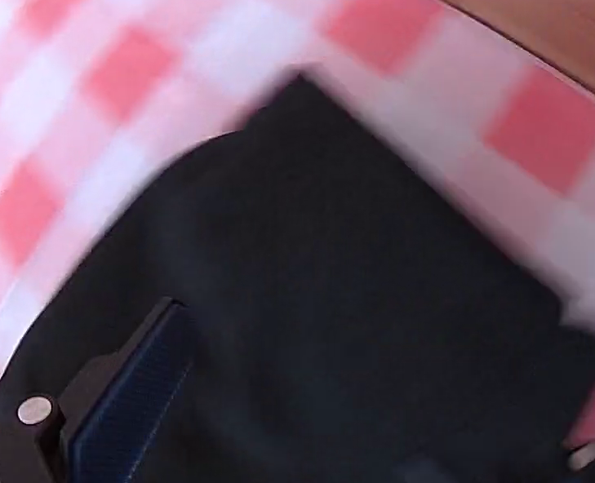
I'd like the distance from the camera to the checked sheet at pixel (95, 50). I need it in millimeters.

291

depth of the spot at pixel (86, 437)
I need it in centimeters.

7.3

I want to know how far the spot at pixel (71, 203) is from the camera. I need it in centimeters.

27.7

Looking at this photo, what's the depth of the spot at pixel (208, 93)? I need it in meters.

0.267

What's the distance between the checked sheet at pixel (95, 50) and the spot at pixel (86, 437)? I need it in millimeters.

282

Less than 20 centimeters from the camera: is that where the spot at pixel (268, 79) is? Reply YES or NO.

NO

